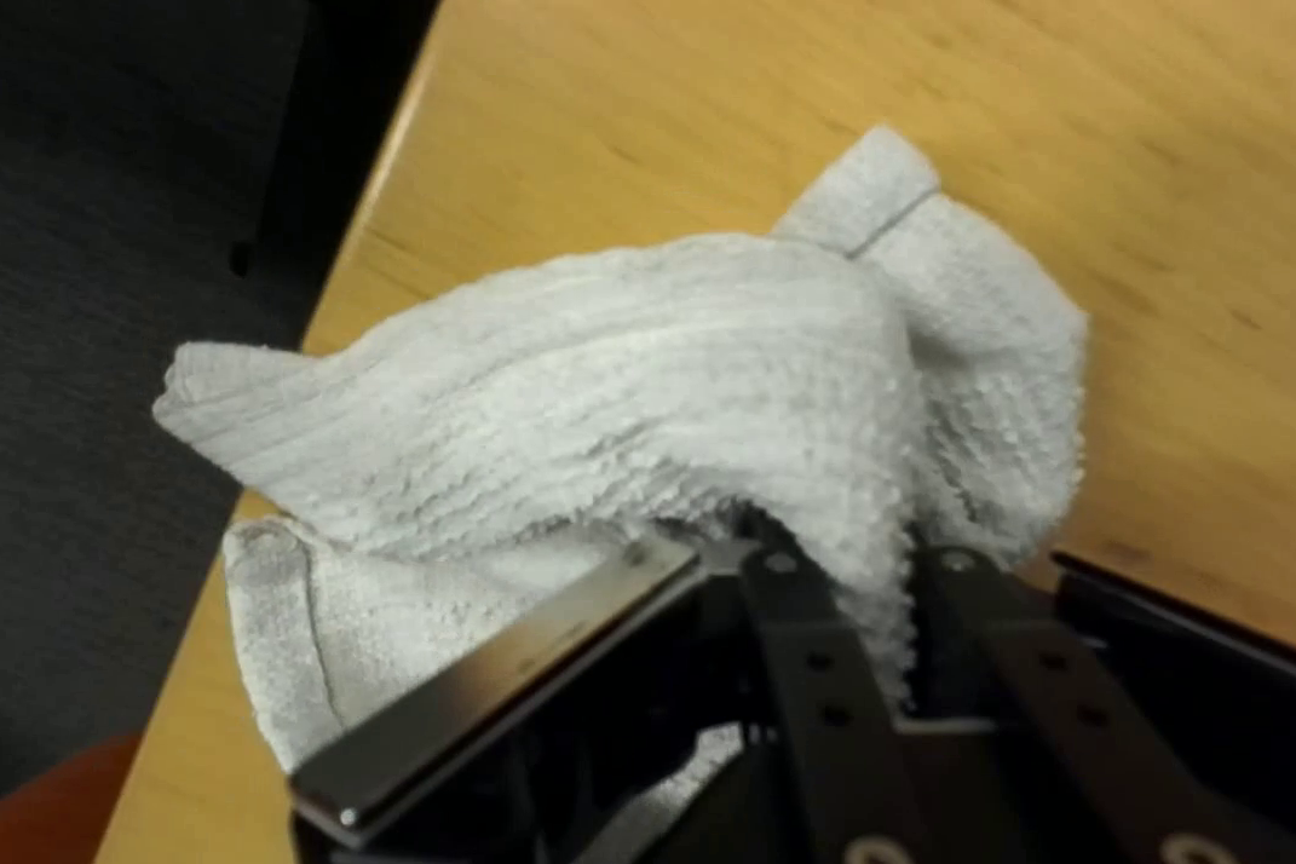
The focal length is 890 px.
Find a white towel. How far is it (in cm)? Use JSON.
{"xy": [818, 370], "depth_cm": 14.0}
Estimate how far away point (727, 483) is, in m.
0.143
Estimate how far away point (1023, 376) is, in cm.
15.8
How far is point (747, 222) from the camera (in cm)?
17.0
